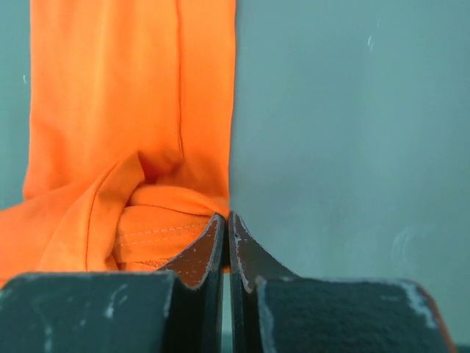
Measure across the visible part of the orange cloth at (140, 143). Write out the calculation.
Actual size ≈ 17.6 cm
Edge pixels: (30, 143), (229, 143)
Size in the image = 229 - 30 = 199 px
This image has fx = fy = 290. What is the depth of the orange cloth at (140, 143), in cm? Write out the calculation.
Depth = focal length × actual size / size in the image = 290 × 17.6 / 199 = 25.6 cm
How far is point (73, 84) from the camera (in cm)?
25.2
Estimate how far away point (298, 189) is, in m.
0.237
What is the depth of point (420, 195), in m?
0.225
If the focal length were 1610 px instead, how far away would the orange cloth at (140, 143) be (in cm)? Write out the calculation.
Depth = focal length × actual size / size in the image = 1610 × 17.6 / 199 = 142.4 cm
